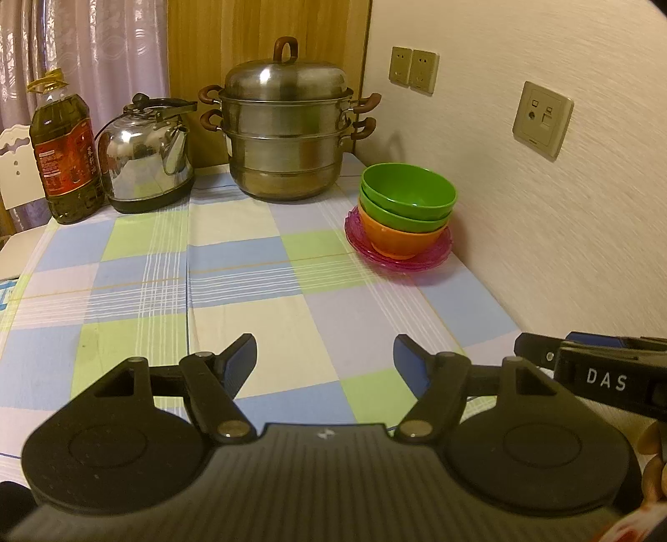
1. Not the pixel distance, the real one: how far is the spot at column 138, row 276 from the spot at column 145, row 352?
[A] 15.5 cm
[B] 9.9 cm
[A] 15.5 cm
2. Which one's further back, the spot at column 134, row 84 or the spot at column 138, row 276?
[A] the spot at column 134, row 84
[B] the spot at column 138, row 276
[A] the spot at column 134, row 84
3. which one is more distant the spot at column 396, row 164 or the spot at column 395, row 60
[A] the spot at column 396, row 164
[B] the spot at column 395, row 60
[B] the spot at column 395, row 60
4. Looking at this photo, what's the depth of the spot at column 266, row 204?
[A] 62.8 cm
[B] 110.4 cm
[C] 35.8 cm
[A] 62.8 cm
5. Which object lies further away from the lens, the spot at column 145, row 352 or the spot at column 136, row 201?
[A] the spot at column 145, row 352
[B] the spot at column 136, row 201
[B] the spot at column 136, row 201
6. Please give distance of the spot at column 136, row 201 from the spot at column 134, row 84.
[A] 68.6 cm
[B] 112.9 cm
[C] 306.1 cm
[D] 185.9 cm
[B] 112.9 cm
